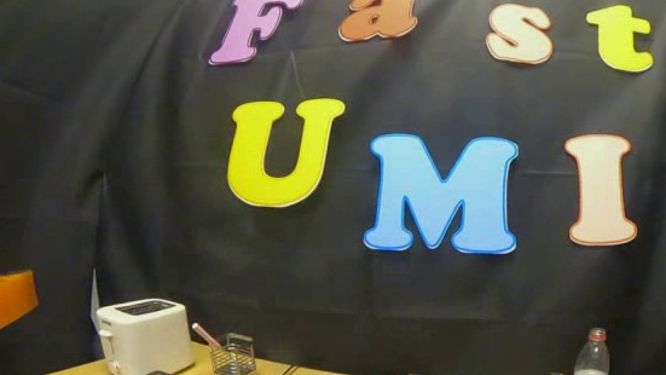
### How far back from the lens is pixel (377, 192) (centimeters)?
93

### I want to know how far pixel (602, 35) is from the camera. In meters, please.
0.83

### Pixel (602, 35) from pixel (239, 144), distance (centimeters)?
108

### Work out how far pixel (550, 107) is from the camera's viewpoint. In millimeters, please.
836

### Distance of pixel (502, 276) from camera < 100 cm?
Yes

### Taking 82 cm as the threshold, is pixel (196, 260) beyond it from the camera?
Yes

